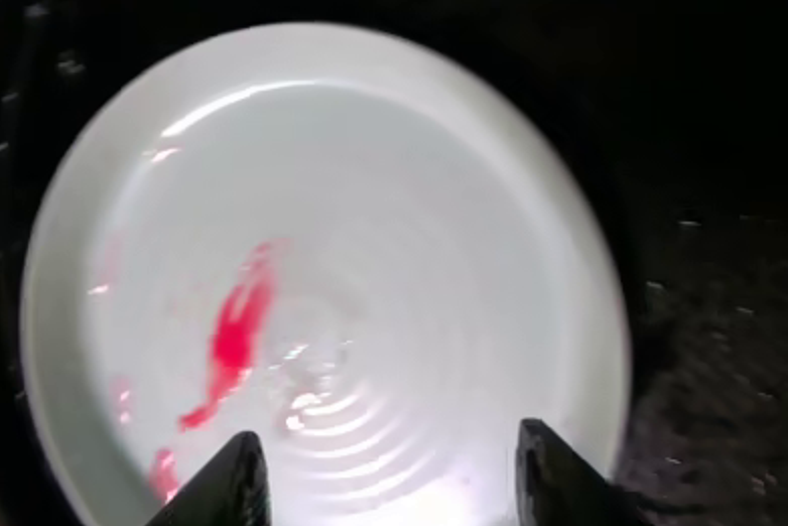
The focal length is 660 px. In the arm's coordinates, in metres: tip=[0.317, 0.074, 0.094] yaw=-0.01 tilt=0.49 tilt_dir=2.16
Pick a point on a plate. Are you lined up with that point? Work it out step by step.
Plate: at (323, 275)
Going straight down, the gripper lands at: (473, 350)
Gap right in the image ≈ -0.047 m
Gap up in the image ≈ 0.021 m
Image right, in the arm's axes = (cos(yaw), sin(yaw)) = (cos(-0.01), sin(-0.01)) = (1.000, -0.010)
Image up, in the arm's axes = (-sin(yaw), cos(yaw)) = (0.010, 1.000)
Move = gap right · image right + gap up · image up = -0.047 · (1.000, -0.010) + 0.021 · (0.010, 1.000) = (-0.047, 0.021) m
New position = tip + move = (0.317, 0.074) + (-0.047, 0.021) = (0.270, 0.095) m
Length of the move = √((-0.047)² + 0.021²) = 0.051 m
Lined up (within 0.02 m)? 0.051 ≥ 0.02, so no
